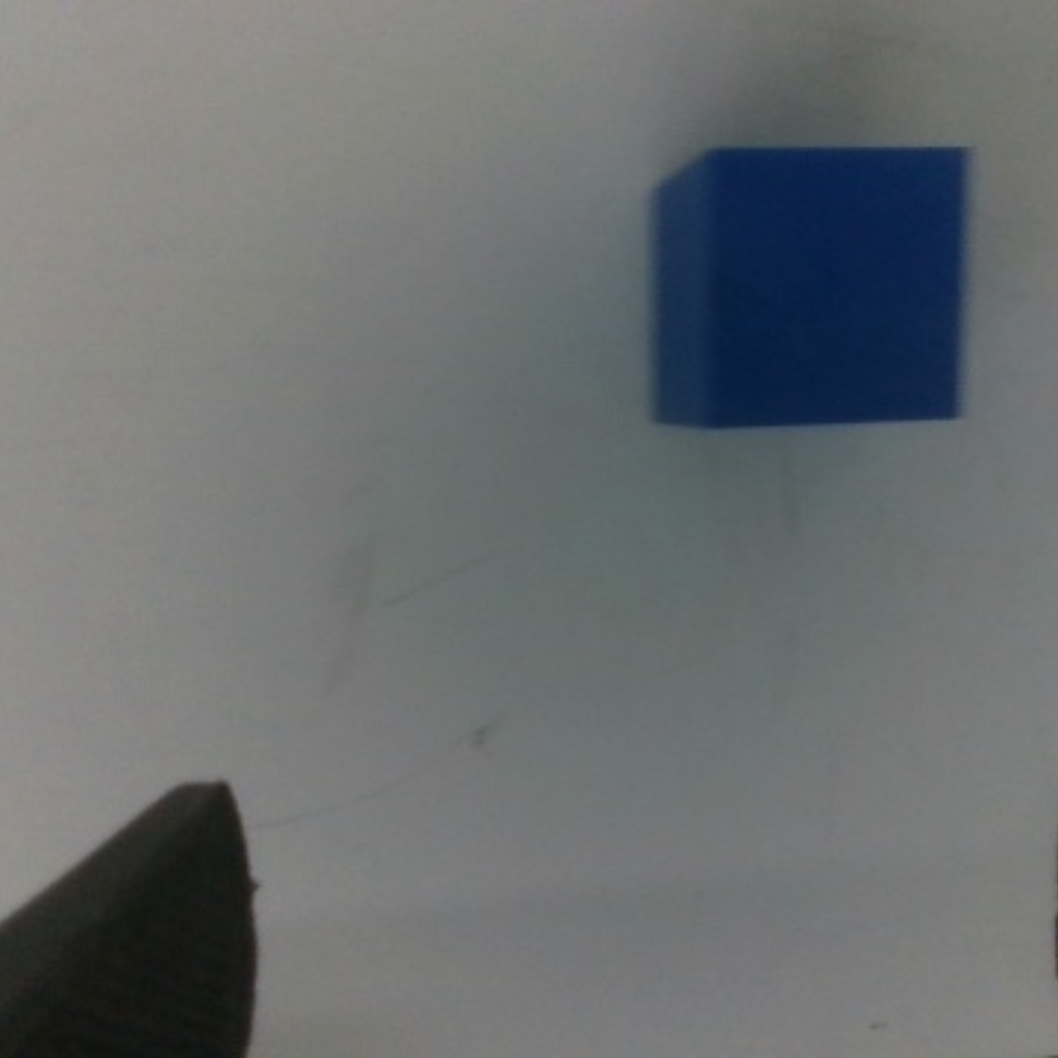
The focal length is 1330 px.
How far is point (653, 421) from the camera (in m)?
0.29
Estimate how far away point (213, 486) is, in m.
0.28
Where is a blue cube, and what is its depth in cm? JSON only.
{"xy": [818, 286], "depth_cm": 23.8}
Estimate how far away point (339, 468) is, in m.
0.28
